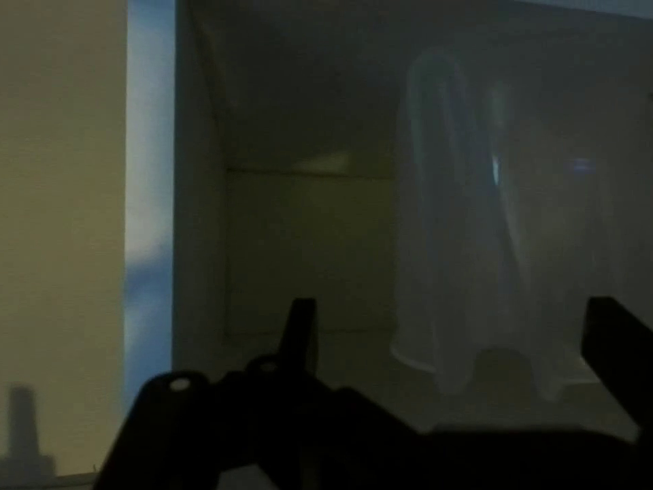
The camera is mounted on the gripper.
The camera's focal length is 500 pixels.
Between the point at (x=346, y=117) and the point at (x=324, y=243), the greater distance from the camera belongs to the point at (x=324, y=243).
Measured point to point, the point at (x=42, y=271) and the point at (x=324, y=243) are 0.28m apart.
The camera sees the point at (x=42, y=271) at a depth of 0.51m.
As far as I can tell, the point at (x=94, y=367) is 0.52m from the camera.
The point at (x=103, y=308) sits 0.52m from the camera.
